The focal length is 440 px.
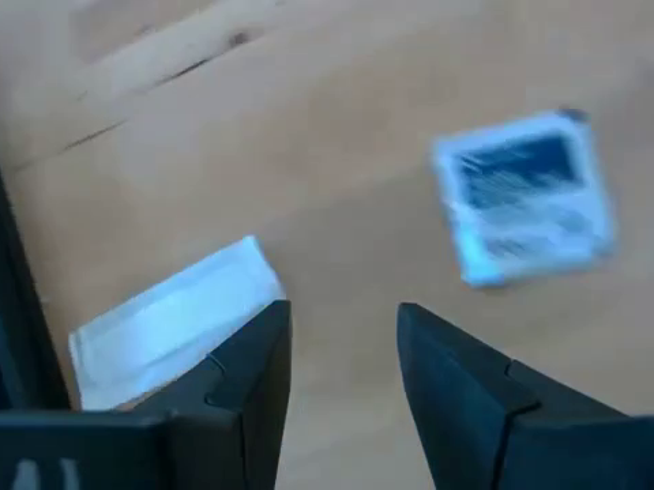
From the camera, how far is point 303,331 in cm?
18.4

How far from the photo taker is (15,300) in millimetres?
196

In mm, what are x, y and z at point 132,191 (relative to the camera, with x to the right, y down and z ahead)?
(-89, -25, 198)

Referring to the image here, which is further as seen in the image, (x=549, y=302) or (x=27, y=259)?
(x=27, y=259)

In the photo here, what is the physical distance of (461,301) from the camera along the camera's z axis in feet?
0.574

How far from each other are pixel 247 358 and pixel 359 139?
0.130 meters

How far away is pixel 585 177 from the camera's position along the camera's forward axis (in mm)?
170

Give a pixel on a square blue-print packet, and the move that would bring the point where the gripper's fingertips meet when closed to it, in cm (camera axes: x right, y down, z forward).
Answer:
[523, 215], offset (7.0, -3.2, 6.3)

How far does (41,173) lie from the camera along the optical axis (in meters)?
0.204

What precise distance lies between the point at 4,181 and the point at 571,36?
0.258 meters

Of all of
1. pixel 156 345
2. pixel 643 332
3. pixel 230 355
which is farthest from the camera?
pixel 156 345

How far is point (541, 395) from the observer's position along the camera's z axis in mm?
65

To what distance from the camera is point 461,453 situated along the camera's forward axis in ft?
0.242

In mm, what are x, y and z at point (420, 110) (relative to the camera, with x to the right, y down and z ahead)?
(37, -54, 180)

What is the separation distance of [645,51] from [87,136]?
23.4 cm

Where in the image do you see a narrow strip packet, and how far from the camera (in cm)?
(175,323), 19.2 cm

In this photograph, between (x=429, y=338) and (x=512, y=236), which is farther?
(x=512, y=236)

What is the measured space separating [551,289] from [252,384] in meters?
0.143

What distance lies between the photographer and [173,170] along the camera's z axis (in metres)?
0.195
